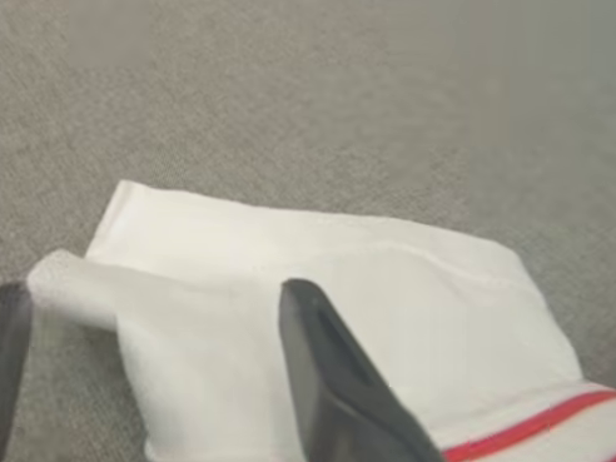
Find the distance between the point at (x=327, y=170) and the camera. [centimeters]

20.5 centimeters or so.

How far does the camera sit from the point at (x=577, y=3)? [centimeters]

32.5 centimeters.

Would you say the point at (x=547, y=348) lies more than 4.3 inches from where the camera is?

yes

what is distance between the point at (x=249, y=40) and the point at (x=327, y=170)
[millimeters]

75 millimeters

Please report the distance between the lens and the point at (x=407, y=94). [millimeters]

240 millimeters from the camera.

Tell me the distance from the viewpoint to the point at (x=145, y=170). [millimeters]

It's about 192 millimeters away.

